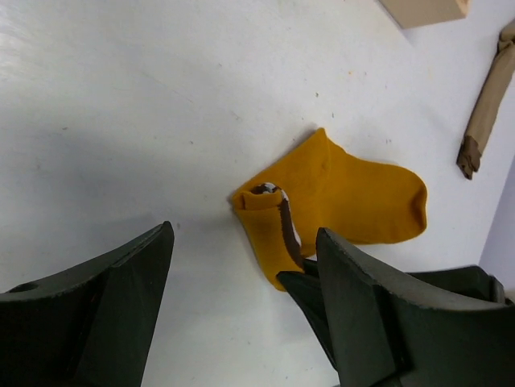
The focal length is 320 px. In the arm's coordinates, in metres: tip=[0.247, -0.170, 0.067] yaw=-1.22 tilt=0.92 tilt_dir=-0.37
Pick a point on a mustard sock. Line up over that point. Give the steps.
Mustard sock: at (371, 201)
Where the gripper would land: (185, 206)
Offset right in the image ≈ 0.188 m
Offset up in the image ≈ -0.025 m
Image right, in the arm's axes = (cos(yaw), sin(yaw)) = (cos(-1.22), sin(-1.22)) = (0.344, -0.939)
Image up, in the arm's axes = (-sin(yaw), cos(yaw)) = (0.939, 0.344)
Move = offset right · image right + offset up · image up = 0.188 · (0.344, -0.939) + (-0.025) · (0.939, 0.344) = (0.041, -0.185) m
Goal = tip + move = (0.247, -0.170) + (0.041, -0.185) = (0.288, -0.355) m
Length of the move = √(0.041² + (-0.185)²) = 0.189 m
Lined up already (within 0.02 m)? 0.189 ≥ 0.02, so no
